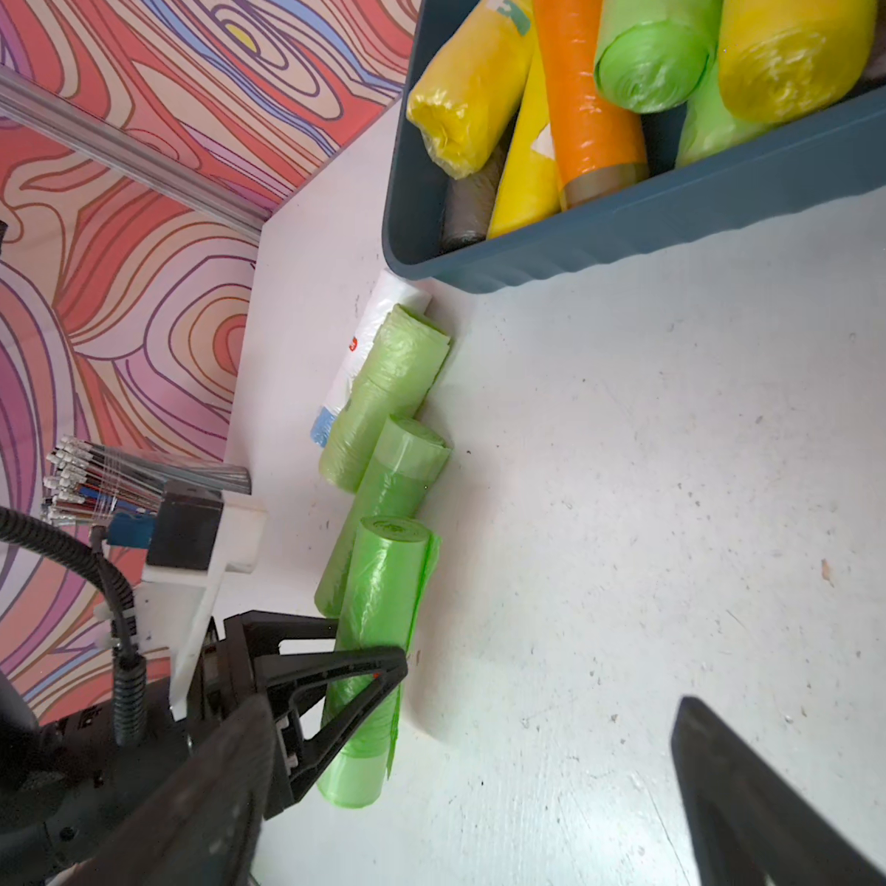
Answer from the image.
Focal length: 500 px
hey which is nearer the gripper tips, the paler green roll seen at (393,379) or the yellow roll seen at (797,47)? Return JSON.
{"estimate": "yellow roll"}
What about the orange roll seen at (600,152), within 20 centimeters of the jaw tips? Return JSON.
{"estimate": false}
